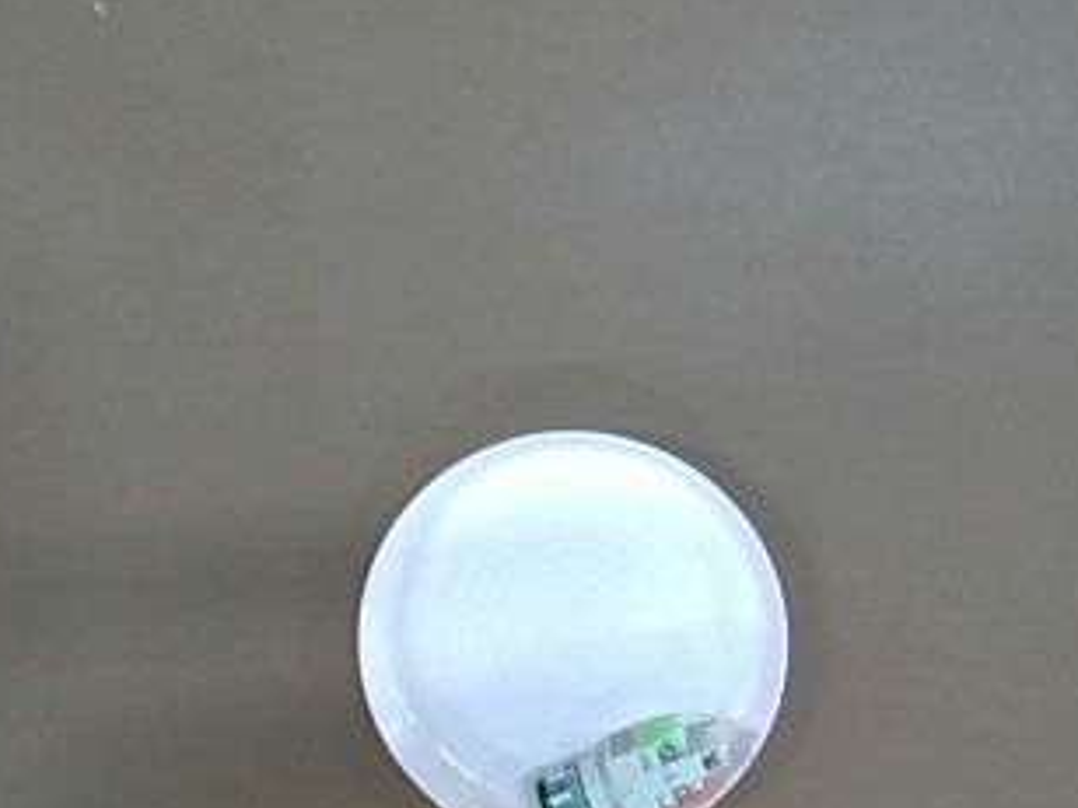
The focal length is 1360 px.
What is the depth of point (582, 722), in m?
0.596
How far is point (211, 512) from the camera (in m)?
0.596
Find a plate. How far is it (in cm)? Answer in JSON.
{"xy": [568, 596], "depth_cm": 59.2}
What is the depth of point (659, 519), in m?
0.586
